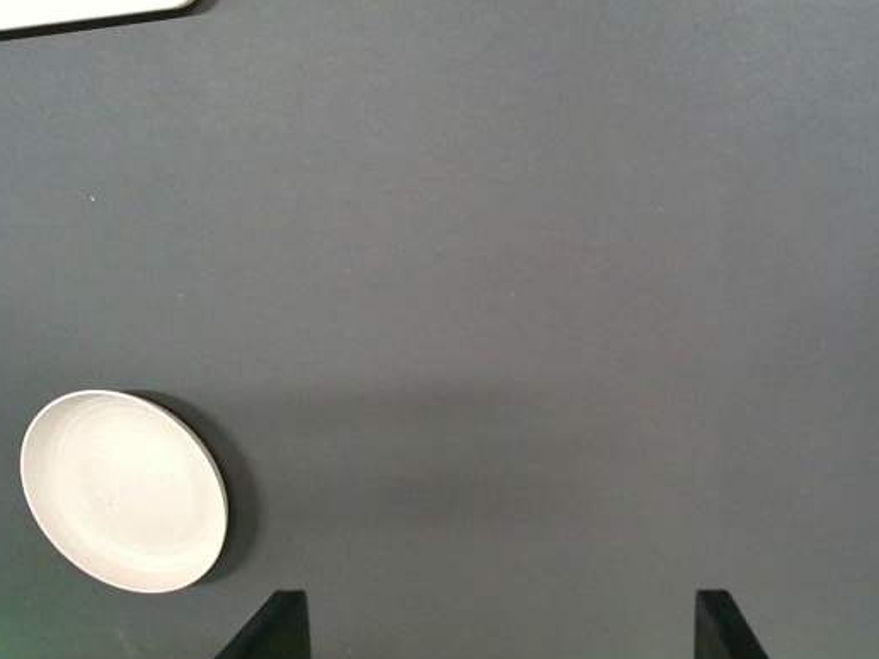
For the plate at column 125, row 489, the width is 7.9 inches.
